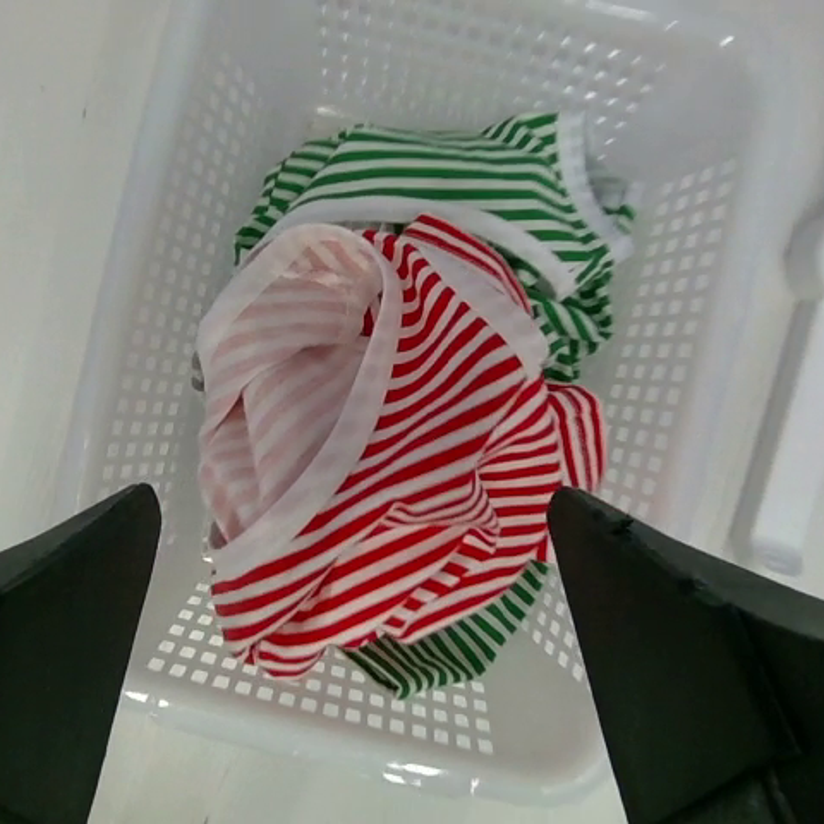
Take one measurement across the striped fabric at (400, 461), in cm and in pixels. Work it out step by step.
True size ≈ 16.4 cm
Edge pixels: (379, 233), (418, 639)
Size in the image = √((418 - 379)² + (639 - 233)²) = 408 px
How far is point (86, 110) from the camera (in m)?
0.384
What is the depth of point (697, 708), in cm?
8.7
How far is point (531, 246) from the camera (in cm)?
30.5
